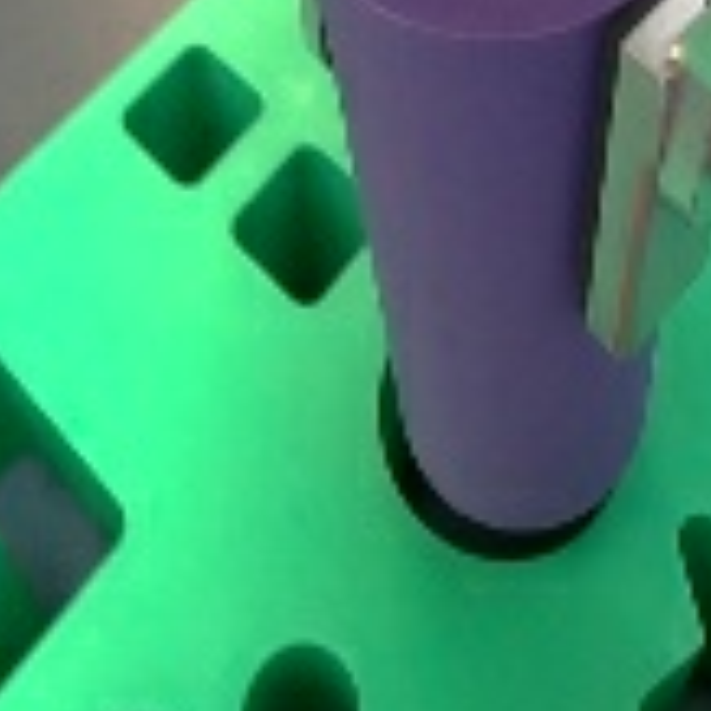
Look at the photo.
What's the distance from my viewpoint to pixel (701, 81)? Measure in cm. 10.2
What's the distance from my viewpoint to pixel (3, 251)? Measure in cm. 23.9
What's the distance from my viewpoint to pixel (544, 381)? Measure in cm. 15.5
